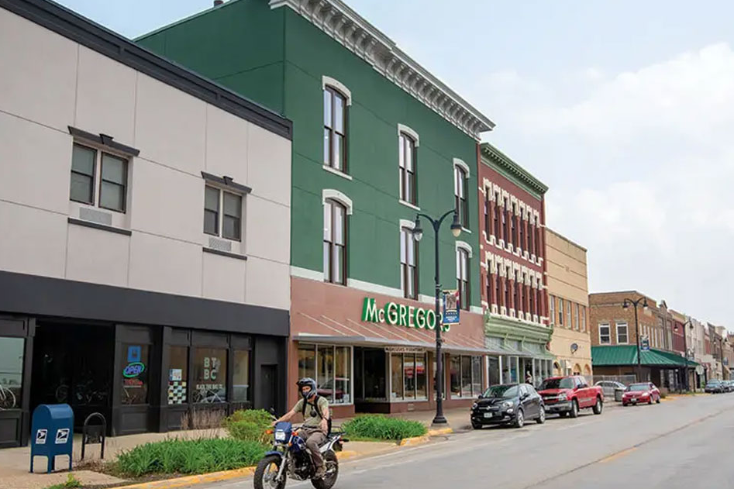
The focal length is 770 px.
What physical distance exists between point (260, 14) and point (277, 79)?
2.58 metres

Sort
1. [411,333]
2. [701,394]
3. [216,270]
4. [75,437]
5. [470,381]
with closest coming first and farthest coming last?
1. [75,437]
2. [216,270]
3. [411,333]
4. [470,381]
5. [701,394]

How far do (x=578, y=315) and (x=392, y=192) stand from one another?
1187 inches

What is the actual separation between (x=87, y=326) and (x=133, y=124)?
5.48m

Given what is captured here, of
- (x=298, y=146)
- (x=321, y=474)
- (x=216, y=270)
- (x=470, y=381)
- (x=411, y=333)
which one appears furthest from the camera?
(x=470, y=381)

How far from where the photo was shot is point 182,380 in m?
21.4

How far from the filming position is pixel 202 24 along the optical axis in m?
29.3

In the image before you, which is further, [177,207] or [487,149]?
[487,149]

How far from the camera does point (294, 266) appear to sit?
2617 centimetres

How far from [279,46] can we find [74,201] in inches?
423

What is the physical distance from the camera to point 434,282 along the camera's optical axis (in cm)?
3594

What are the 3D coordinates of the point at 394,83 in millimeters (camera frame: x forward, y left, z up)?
(33697, -1203, 6987)

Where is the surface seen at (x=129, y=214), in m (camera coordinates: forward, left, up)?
(19.89, 6.17, 0.79)

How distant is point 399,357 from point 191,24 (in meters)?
15.9

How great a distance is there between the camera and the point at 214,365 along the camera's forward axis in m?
22.8

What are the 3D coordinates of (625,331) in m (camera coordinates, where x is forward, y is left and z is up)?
(76.59, -25.20, -8.49)

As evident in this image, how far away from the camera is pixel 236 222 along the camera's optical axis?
2414 cm

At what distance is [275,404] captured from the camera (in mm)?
25280

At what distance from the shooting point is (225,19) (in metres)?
28.4

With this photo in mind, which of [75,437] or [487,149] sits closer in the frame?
[75,437]

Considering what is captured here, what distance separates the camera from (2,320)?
54.1ft

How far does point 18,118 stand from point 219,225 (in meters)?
7.46

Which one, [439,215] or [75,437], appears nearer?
[75,437]
